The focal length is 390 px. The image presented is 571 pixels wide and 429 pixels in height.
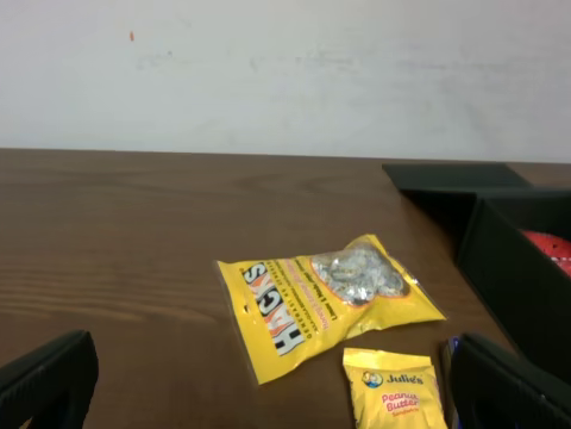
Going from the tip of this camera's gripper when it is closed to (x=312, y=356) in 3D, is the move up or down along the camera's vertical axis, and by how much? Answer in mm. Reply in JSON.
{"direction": "down", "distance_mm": 69}

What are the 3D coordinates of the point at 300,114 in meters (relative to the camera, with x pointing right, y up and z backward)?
(0.023, 0.155, -0.605)

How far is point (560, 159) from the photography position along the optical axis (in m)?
0.651

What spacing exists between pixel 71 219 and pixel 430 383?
0.403 metres

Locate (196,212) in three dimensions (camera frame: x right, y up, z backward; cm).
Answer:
(-10.8, 0.2, -46.6)

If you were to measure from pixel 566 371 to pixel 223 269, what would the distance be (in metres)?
0.261

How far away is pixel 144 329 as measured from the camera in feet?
1.007

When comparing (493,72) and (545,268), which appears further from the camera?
(493,72)

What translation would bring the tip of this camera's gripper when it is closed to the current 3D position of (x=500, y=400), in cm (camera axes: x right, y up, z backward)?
(4.7, -0.3, 1.8)

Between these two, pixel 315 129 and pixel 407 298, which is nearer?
pixel 407 298

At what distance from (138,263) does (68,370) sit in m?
0.312

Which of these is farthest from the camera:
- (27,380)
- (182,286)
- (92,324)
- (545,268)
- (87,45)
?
(87,45)

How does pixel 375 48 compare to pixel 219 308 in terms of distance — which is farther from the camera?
pixel 375 48

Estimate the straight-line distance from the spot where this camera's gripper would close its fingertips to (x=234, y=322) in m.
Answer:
0.237

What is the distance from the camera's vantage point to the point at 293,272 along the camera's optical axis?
32.7 centimetres

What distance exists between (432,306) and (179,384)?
0.208 meters

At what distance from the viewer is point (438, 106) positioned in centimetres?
60.2

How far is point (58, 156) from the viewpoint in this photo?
59.2 cm

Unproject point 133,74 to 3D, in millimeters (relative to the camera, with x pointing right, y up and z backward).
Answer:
(-227, 209, -566)

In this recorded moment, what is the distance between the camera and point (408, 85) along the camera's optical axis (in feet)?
1.914

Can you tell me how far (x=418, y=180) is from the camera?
567mm

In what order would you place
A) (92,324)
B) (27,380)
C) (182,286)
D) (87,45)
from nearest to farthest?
1. (27,380)
2. (92,324)
3. (182,286)
4. (87,45)

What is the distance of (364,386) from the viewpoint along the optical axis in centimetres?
25.5

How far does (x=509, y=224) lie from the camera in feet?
1.048

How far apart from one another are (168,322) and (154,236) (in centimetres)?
13.1

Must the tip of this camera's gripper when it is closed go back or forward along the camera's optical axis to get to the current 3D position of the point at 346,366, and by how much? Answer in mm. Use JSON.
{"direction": "forward", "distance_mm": 179}

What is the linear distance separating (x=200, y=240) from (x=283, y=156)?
0.856ft
